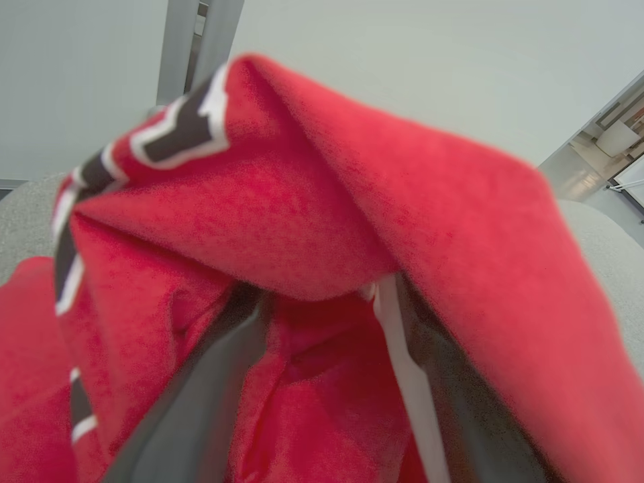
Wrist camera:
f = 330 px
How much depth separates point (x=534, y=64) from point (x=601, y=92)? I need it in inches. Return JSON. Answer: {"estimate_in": 5.6}
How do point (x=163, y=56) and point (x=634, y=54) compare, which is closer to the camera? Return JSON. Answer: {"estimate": "point (x=163, y=56)"}
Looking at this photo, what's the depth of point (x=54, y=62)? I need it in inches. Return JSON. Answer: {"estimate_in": 14.5}
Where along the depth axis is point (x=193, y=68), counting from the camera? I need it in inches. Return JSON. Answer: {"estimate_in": 17.1}
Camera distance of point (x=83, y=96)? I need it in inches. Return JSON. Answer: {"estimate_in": 16.1}
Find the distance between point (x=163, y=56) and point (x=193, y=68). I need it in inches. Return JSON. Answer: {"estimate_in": 1.5}
